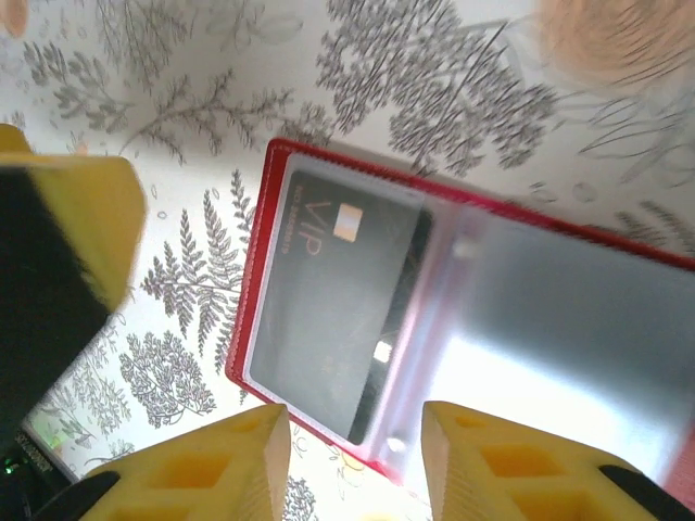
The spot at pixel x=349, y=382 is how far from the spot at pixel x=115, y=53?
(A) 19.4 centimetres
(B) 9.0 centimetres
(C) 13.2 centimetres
A
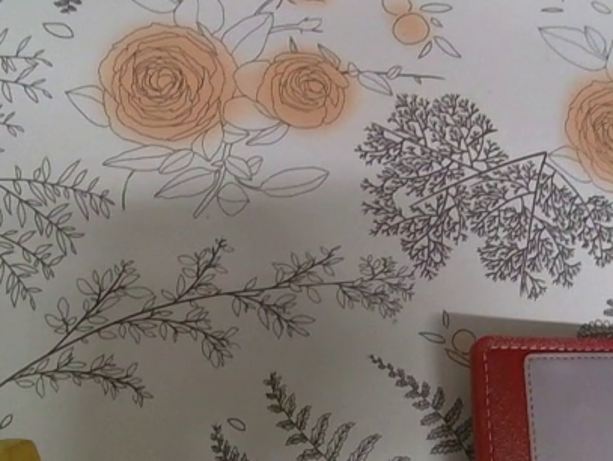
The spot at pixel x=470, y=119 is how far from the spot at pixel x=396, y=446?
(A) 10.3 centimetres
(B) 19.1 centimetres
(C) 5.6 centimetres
A
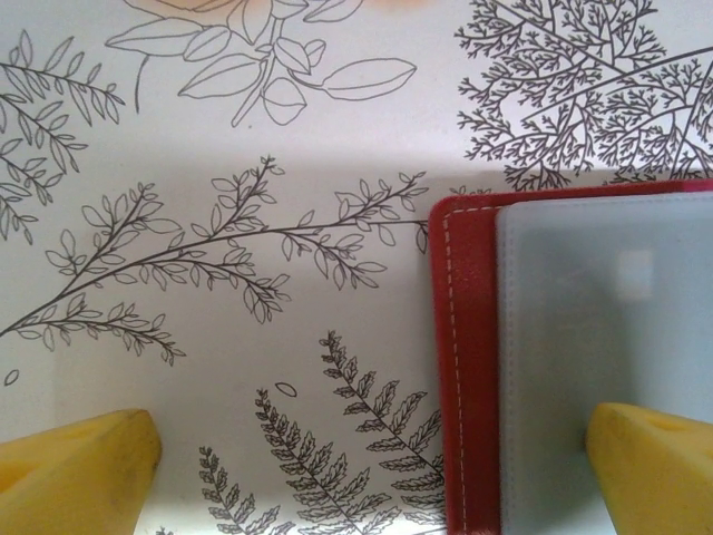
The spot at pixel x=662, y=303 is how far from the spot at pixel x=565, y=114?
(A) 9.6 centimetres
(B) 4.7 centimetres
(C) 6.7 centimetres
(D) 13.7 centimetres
B
